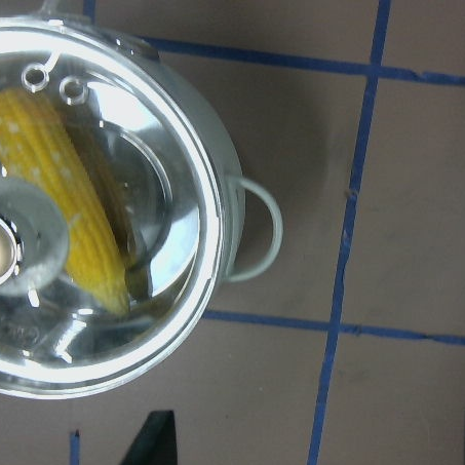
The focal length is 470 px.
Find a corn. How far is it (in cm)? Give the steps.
Pixel: (21, 122)
Edge pixels: (4, 90), (116, 314)
Size in the image = √((116 − 4)² + (314 − 90)²) = 250 px
True size ≈ 17.7 cm
Depth = focal length × true size ÷ size in the image = 470 × 17.7 ÷ 250 = 33.3 cm
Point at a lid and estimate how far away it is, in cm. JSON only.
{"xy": [87, 228], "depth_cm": 34.4}
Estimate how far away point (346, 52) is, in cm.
39.7
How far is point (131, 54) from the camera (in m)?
0.289
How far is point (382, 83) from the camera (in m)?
0.403
